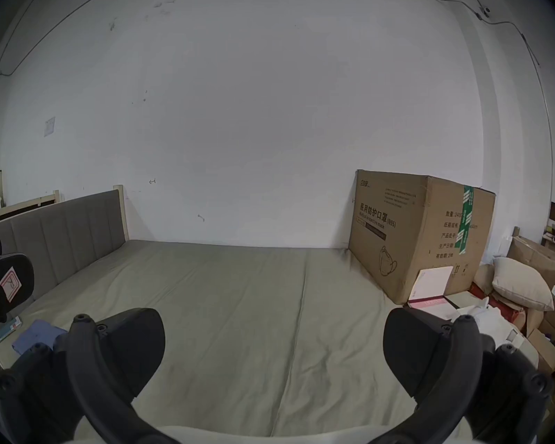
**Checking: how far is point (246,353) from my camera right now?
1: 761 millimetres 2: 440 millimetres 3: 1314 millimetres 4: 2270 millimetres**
2: 440 millimetres

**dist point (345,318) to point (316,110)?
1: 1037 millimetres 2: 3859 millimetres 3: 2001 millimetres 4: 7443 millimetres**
1: 1037 millimetres

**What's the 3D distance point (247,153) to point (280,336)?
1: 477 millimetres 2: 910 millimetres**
2: 910 millimetres

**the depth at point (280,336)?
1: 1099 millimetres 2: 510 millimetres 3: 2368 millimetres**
2: 510 millimetres

